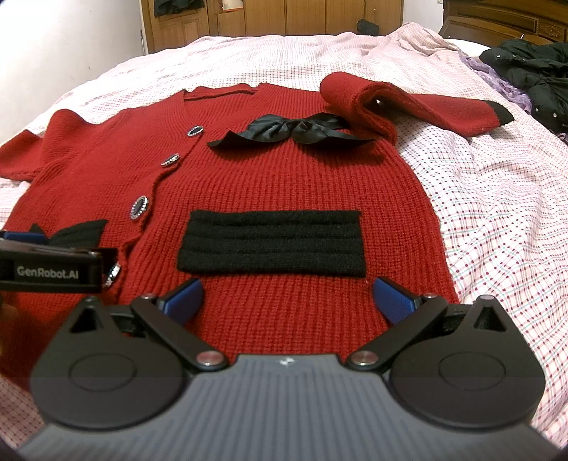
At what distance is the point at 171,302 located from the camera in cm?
9.1

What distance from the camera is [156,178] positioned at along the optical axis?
0.665 ft

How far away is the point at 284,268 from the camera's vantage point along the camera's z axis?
0.137 metres

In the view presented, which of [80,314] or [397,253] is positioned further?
[397,253]

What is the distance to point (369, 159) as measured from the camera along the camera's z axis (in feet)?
0.653

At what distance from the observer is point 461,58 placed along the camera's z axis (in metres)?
0.540

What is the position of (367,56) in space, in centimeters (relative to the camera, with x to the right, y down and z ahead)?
(20.7, -44.1, 57.6)

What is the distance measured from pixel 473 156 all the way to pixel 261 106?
0.252 m

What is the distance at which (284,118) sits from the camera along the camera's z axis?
0.251m

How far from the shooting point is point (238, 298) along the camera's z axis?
0.129 meters

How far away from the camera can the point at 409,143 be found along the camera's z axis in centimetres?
22.6

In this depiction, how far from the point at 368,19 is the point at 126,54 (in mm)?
2975

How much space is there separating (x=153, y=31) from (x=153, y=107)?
382.5cm

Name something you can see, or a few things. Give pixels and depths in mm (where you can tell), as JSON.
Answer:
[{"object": "pink-and-white checked sheet", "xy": [496, 220], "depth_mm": 151}, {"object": "headboard", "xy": [496, 21]}]

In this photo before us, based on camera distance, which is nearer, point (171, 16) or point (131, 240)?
point (131, 240)

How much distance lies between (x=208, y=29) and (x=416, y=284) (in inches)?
148.69

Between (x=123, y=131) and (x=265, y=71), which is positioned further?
(x=265, y=71)

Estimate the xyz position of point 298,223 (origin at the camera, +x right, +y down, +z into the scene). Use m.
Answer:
(0.005, 0.000, 0.156)
